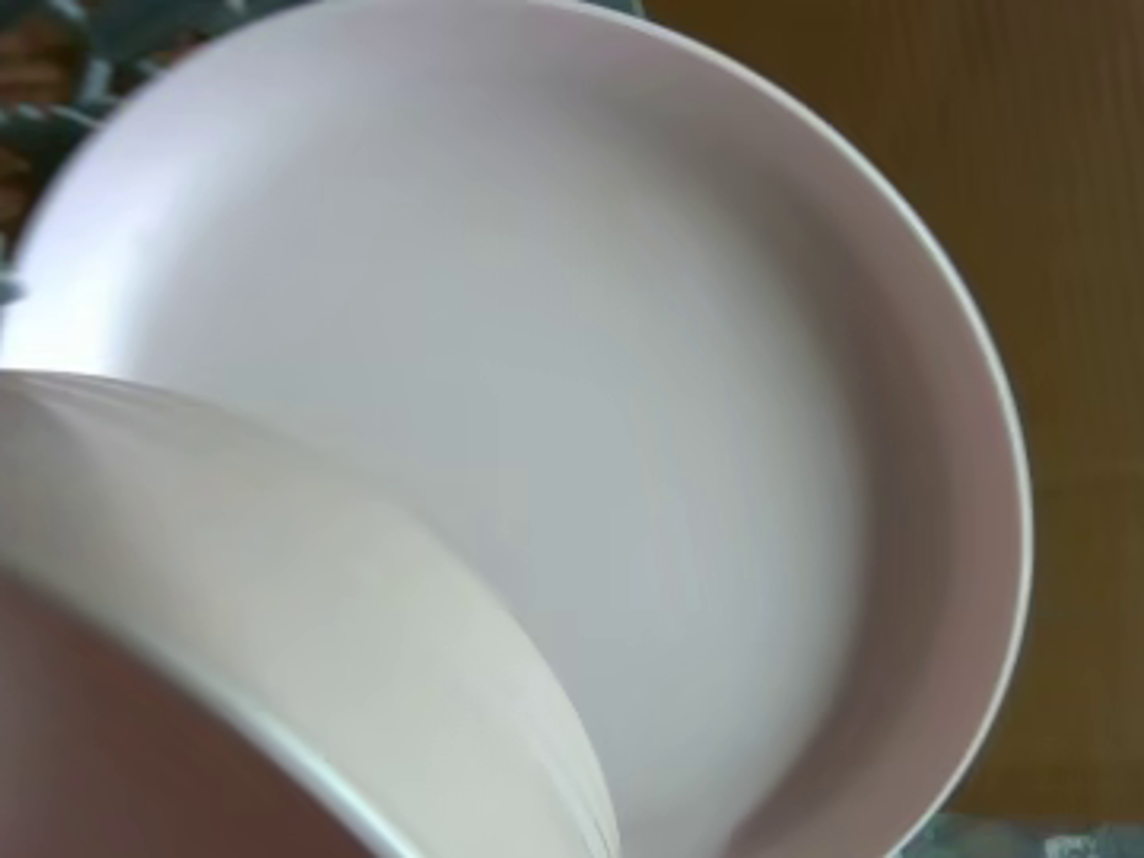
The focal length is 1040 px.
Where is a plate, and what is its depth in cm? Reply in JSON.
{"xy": [462, 233], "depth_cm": 17.2}
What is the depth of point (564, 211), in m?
0.169
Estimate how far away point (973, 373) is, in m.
0.158
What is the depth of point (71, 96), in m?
0.235
